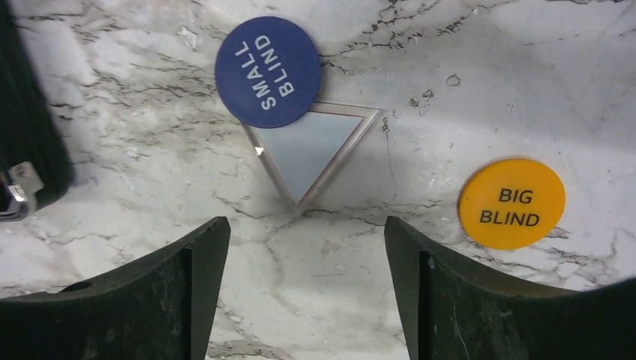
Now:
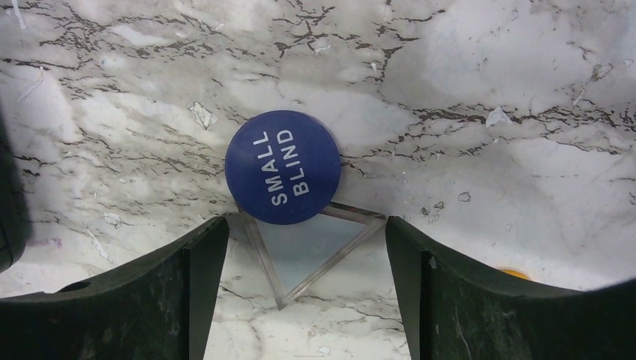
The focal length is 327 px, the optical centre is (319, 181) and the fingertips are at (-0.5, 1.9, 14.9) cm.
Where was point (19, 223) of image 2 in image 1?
[63, 164]
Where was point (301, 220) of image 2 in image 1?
[293, 120]
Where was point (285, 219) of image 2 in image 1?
[277, 121]
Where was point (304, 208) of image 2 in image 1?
[294, 108]
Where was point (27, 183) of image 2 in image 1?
[64, 128]
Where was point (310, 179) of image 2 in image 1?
[293, 78]
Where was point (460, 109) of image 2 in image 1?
out of view
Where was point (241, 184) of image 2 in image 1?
[232, 95]
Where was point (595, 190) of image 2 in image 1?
[604, 48]
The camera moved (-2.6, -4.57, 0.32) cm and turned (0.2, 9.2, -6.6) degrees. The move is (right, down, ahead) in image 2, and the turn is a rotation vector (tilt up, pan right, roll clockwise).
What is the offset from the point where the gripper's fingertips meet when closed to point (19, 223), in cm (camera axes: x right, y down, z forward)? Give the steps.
In image 1: (63, 164)
Lens distortion: small
With the camera's turn undone = (63, 164) rotated by (-0.2, -9.2, 6.6) degrees = (-30, 125)
Disparity in y = 125 − 223 = -98 px
Pixels from centre = 125 − 181 = -56 px
Depth = (focal length × move down − pixels from centre × move ahead) / disparity = (327 × (-4.57) − (-56) × 0.32) / (-98) = (-1494.39 − (-17.92)) / (-98) = -1476.47 / (-98) = 15.1 cm
Right of the camera ≈ -14.1 cm
Down from the camera ≈ 1.9 cm
From the fingertips = (right, down, depth) − fingertips = (-14.1, 1.9, 15.1) − (-0.5, 1.9, 14.9) = (-13.6, 0.0, 0.2) cm
Between the fingers? no
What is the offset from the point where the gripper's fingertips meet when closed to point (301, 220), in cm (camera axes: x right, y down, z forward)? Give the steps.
In image 1: (293, 120)
Lens distortion: small
With the camera's turn undone = (293, 120) rotated by (-0.2, -9.2, 6.6) degrees = (247, 114)
Disparity in y = 114 − 220 = -106 px
Pixels from centre = 114 − 181 = -67 px
Depth = (focal length × move down − pixels from centre × move ahead) / disparity = (327 × (-4.57) − (-67) × 0.32) / (-106) = (-1494.39 − (-21.44)) / (-106) = -1472.95 / (-106) = 13.9 cm
Right of the camera = (x − centre x) × depth / focal length = (301 − 319) × 13.9 / 327 = -0.8 cm
Down from the camera = (y − centre y) × depth / focal length = (220 − 181) × 13.9 / 327 = 1.7 cm
From the fingertips = (right, down, depth) − fingertips = (-0.8, 1.7, 13.9) − (-0.5, 1.9, 14.9) = (-0.3, -0.2, -1.0) cm
Between the fingers? yes
